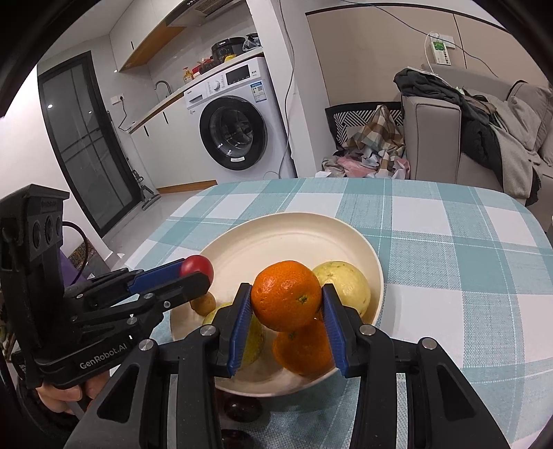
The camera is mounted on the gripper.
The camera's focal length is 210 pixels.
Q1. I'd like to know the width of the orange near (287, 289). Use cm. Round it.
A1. 4 centimeters, roughly.

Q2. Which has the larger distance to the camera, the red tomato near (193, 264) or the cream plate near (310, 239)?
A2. Farther: the cream plate

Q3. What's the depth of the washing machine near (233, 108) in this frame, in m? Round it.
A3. 0.97 meters, roughly.

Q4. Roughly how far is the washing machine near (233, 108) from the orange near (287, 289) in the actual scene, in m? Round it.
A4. Roughly 1.18 meters in a straight line.

